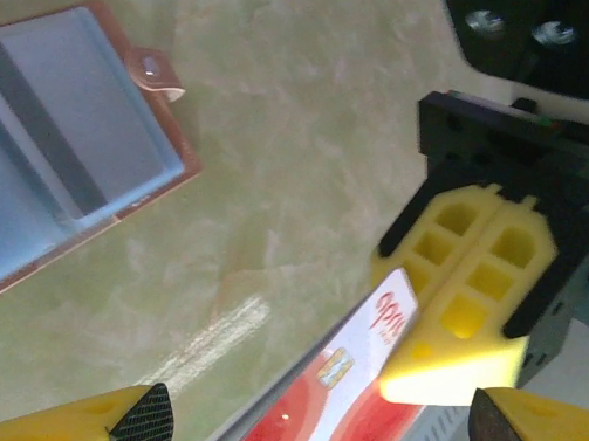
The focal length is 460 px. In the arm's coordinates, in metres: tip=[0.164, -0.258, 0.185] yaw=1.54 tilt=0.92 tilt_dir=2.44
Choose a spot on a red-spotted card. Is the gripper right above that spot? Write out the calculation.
Red-spotted card: pixel (333, 429)
Spot straight below the gripper: (299, 375)
Gap right in the image: about 0.021 m
Gap up in the image: about -0.016 m
Image right, in the arm's axes = (cos(yaw), sin(yaw)) = (cos(1.54), sin(1.54)) = (0.031, 1.000)
Image up, in the arm's axes = (-sin(yaw), cos(yaw)) = (-1.000, 0.031)
Move = gap right * image right + gap up * image up = 0.021 * (0.031, 1.000) + (-0.016) * (-1.000, 0.031) = (0.017, 0.021) m
Target = tip + move = (0.164, -0.258) + (0.017, 0.021) = (0.181, -0.237) m
Length of the move = sqrt(0.017^2 + 0.021^2) = 0.027 m
Lined up (within 0.02 m)? 0.027 >= 0.02, so no
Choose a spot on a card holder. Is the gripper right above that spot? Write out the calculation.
Card holder: pixel (47, 154)
Spot straight below the gripper: (299, 375)
Gap right in the image: about -0.034 m
Gap up in the image: about 0.085 m
Image right, in the arm's axes = (cos(yaw), sin(yaw)) = (cos(1.54), sin(1.54)) = (0.031, 1.000)
Image up, in the arm's axes = (-sin(yaw), cos(yaw)) = (-1.000, 0.031)
Move = gap right * image right + gap up * image up = -0.034 * (0.031, 1.000) + 0.085 * (-1.000, 0.031) = (-0.086, -0.031) m
Target = tip + move = (0.164, -0.258) + (-0.086, -0.031) = (0.078, -0.289) m
Length of the move = sqrt((-0.086)^2 + (-0.031)^2) = 0.091 m
Lined up (within 0.02 m)? 0.091 >= 0.02, so no
